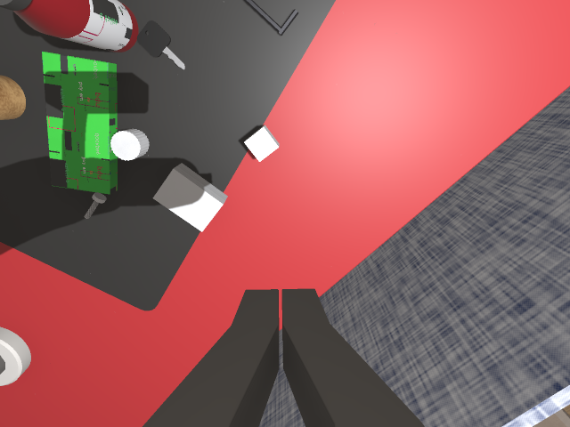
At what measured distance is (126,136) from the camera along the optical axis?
354 millimetres

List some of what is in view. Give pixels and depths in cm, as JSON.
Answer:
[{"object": "hex key", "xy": [270, 20], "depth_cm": 33.6}, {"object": "bolt", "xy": [97, 200], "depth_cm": 38.9}, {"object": "bottle", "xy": [80, 21], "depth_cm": 25.2}, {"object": "cap", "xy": [129, 144], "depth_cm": 35.7}, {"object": "box", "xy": [81, 122], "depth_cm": 35.4}, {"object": "cube", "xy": [262, 143], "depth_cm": 35.6}]

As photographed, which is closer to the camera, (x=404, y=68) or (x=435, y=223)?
(x=404, y=68)

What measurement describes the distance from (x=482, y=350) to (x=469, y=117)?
25.8 cm

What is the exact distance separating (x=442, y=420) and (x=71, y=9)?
0.49m

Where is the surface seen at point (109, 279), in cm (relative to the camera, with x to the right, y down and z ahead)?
(-23.1, 8.7, 43.9)

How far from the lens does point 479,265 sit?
0.45 m

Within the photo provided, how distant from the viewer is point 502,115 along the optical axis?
14.71 inches

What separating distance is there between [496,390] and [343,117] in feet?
1.04

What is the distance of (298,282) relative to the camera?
1.453ft

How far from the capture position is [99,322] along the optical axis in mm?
462

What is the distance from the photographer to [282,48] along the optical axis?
1.147 feet

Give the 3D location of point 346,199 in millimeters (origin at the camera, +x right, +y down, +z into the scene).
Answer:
(74, -17, 405)

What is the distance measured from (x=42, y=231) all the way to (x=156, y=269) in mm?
145

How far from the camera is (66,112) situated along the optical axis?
13.79 inches

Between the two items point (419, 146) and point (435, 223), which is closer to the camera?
point (419, 146)

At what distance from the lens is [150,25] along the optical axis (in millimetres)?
339

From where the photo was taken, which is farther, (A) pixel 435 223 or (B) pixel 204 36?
(A) pixel 435 223
